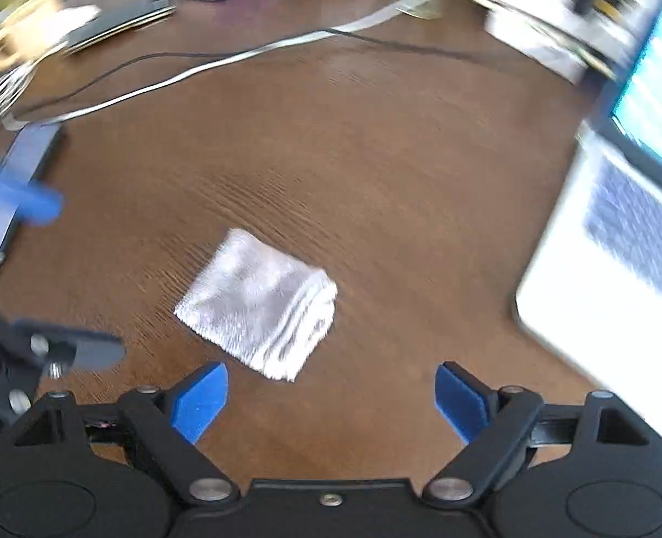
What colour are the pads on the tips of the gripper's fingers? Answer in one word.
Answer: Blue
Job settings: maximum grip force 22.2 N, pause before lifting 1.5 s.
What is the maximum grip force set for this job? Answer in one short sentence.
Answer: The maximum grip force is 22.2 N.
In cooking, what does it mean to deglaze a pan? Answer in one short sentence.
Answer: It means adding liquid to a hot pan to loosen the browned bits stuck to the bottom.
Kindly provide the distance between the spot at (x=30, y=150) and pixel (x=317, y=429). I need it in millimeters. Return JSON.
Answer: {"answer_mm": 405}
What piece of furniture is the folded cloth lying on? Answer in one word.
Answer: Table
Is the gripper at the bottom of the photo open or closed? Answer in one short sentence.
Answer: The gripper is open.
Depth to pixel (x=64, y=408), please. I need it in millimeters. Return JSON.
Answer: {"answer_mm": 72}
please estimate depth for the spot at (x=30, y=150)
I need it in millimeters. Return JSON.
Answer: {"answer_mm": 341}
